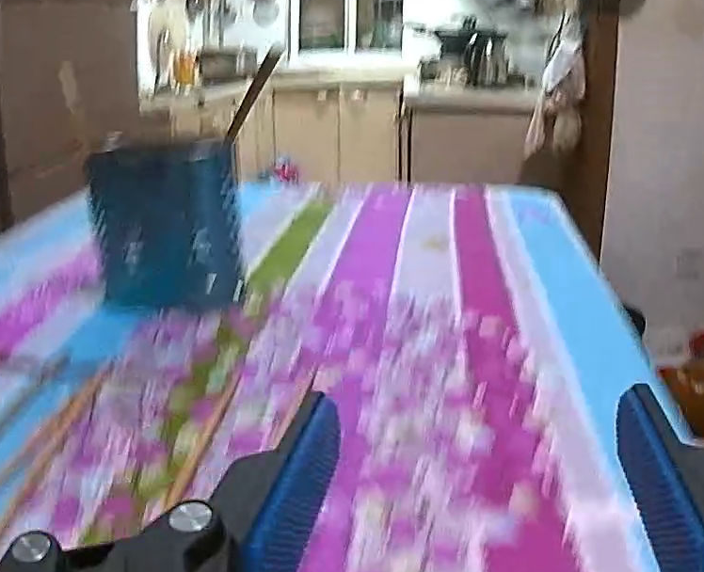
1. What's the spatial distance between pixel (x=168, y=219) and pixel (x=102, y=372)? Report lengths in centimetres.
13.2 cm.
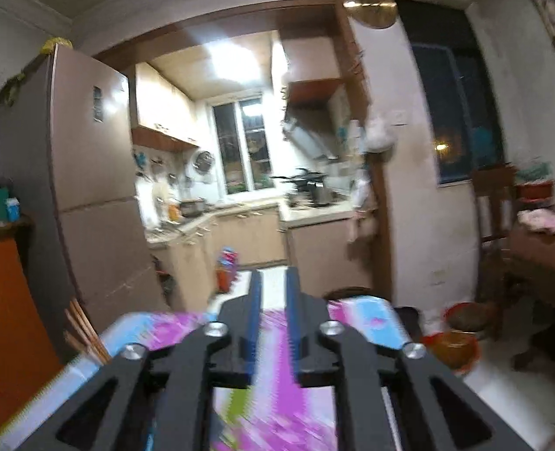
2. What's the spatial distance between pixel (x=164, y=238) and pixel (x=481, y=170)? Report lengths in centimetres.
223.1 cm.
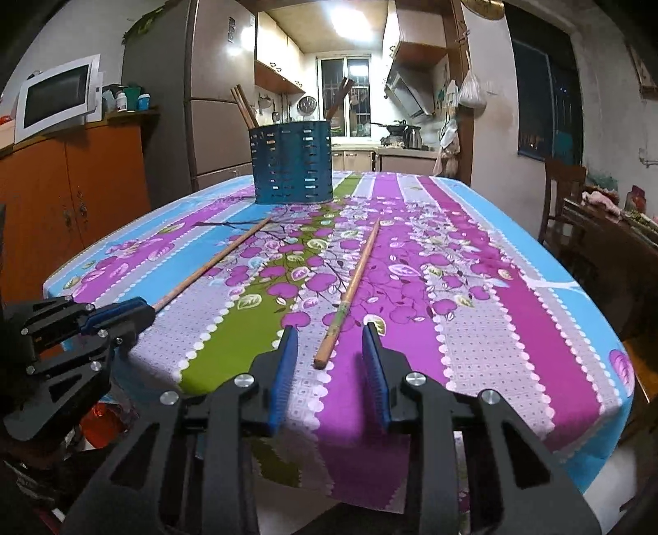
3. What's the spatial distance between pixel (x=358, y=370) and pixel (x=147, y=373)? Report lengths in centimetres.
13.3 cm.
